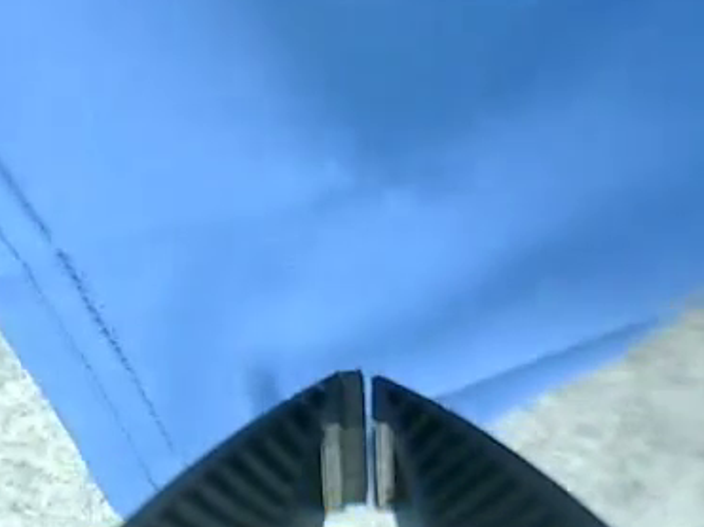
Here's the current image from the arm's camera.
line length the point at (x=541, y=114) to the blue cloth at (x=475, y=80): 1.4 centimetres
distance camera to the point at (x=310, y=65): 15.9 centimetres
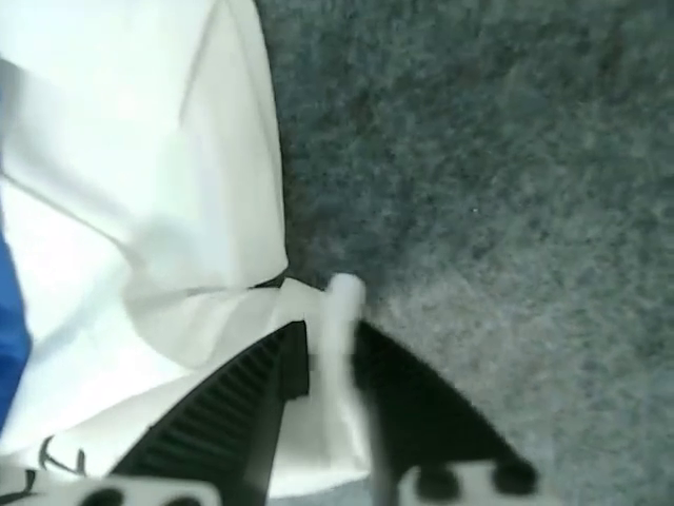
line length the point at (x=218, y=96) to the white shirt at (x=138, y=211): 3.6 centimetres
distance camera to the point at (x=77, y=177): 11.6 centimetres
